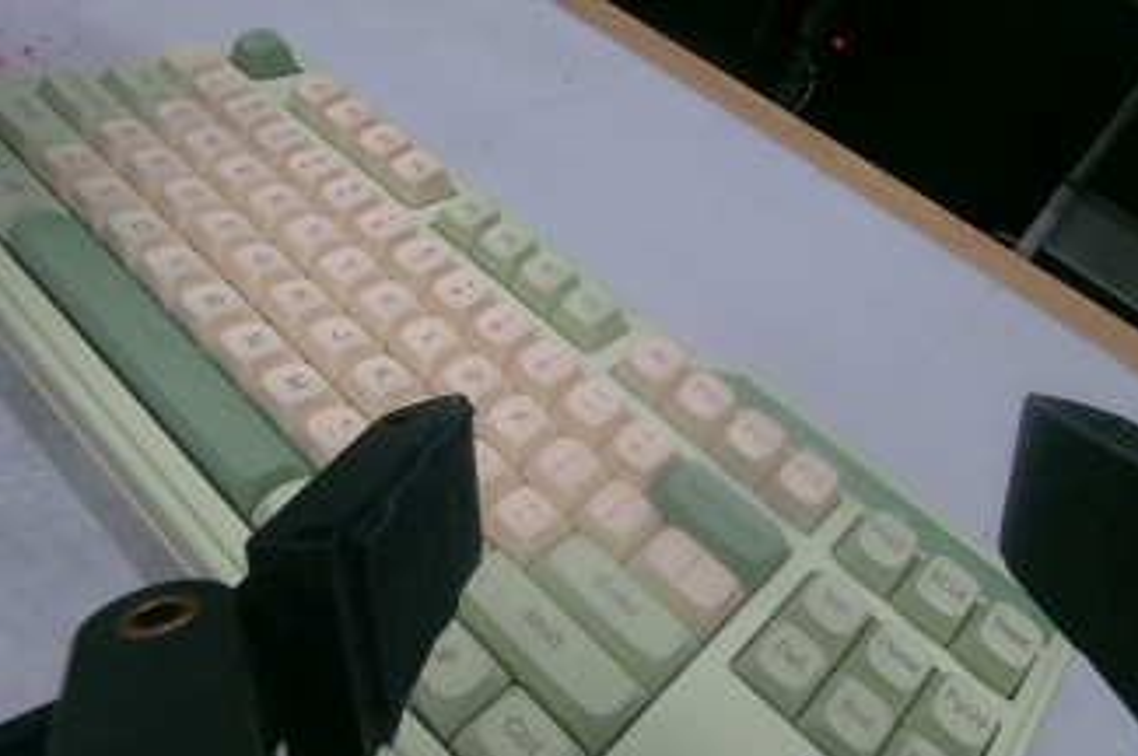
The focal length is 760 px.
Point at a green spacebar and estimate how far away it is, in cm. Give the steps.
Position in the image: (246, 460)
Opposite edges: (126, 380), (180, 330)
Size in the image = sqrt((180 - 126)^2 + (380 - 330)^2) = 74 px
Actual size ≈ 1.7 cm
Depth = focal length * actual size / size in the image = 760 * 1.7 / 74 = 17.5 cm
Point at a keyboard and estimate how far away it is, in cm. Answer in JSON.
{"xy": [747, 659], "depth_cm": 17.8}
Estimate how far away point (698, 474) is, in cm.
20.4
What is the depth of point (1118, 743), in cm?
22.8
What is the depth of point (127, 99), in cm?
25.8
